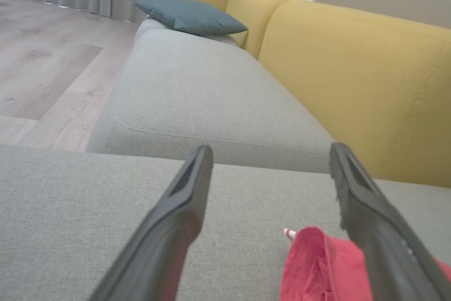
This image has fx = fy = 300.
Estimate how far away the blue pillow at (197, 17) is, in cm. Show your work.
Actual span ≈ 65.0 cm
Edges: (134, 3), (247, 29)
Span in pixels = √((247 - 134)² + (29 - 3)²) = 116 px
Distance = focal length × actual span / span in pixels = 300 × 65.0 / 116 = 168.1 cm
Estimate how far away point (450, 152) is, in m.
0.72
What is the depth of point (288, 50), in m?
1.26
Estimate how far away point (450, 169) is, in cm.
75.4
